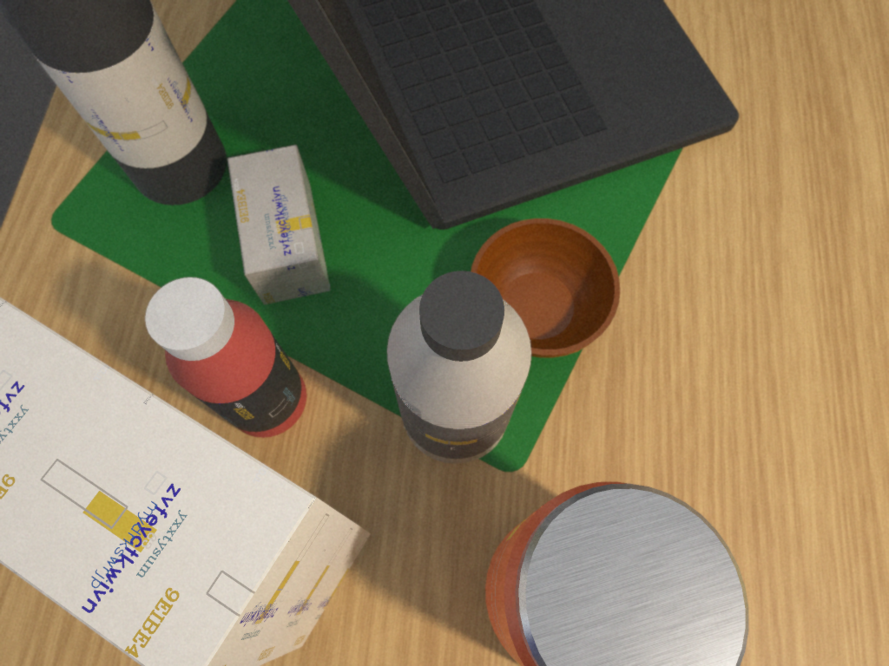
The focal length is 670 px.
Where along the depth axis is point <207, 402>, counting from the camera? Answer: 29.7 centimetres, roughly.
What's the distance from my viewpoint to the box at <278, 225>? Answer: Roughly 36.2 centimetres.
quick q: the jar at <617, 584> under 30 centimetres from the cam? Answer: yes
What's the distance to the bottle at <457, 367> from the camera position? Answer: Maybe 24.6 centimetres.
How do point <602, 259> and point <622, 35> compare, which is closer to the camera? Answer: Point <602, 259> is in front.
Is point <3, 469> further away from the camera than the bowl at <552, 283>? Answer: no
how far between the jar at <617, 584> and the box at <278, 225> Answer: 25.1 centimetres
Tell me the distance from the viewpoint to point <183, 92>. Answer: It's about 35.6 centimetres away.
